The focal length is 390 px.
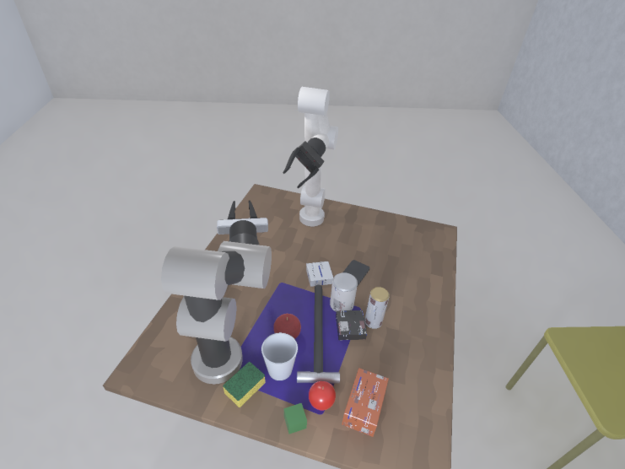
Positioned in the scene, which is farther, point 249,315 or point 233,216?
point 249,315

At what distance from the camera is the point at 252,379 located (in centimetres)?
96.6

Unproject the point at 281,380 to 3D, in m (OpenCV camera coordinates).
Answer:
(-0.081, 0.380, 1.006)

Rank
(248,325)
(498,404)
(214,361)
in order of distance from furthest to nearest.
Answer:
1. (498,404)
2. (248,325)
3. (214,361)

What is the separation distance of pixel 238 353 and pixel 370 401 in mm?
361

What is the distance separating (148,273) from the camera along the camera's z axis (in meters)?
2.338

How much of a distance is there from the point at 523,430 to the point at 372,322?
1.163m

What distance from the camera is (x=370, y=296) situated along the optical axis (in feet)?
3.525

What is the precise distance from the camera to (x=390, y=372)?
3.410 ft

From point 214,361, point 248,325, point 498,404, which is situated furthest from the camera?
point 498,404

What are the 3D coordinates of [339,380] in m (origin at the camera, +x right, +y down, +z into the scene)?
(0.070, 0.375, 0.992)

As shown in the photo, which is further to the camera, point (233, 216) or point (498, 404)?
point (498, 404)

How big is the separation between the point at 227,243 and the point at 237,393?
367 millimetres

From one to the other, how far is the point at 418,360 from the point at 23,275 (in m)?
2.334

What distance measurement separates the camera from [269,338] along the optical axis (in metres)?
0.990

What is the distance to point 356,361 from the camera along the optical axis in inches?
41.74

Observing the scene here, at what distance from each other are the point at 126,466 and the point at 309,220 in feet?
4.038

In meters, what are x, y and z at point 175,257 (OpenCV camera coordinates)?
(-0.273, 0.046, 0.773)

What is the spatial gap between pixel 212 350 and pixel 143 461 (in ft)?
3.285

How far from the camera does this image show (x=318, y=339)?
1.077 meters

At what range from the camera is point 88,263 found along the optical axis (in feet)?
7.809

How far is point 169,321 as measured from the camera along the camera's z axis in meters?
1.134
